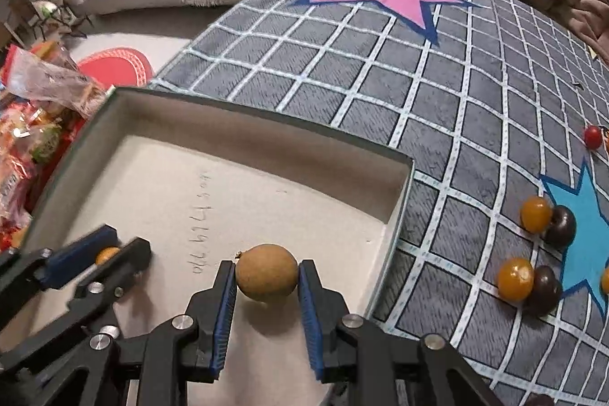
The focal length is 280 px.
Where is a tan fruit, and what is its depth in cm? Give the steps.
Location: (266, 271)
Edges: (235, 272), (297, 272)
Span in pixels = 297 - 235 = 62 px
Actual span ~ 2.5 cm
Depth = focal length * actual span / span in pixels = 280 * 2.5 / 62 = 11.3 cm
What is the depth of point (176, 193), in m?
0.164
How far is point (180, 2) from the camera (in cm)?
105.0
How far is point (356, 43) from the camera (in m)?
0.194
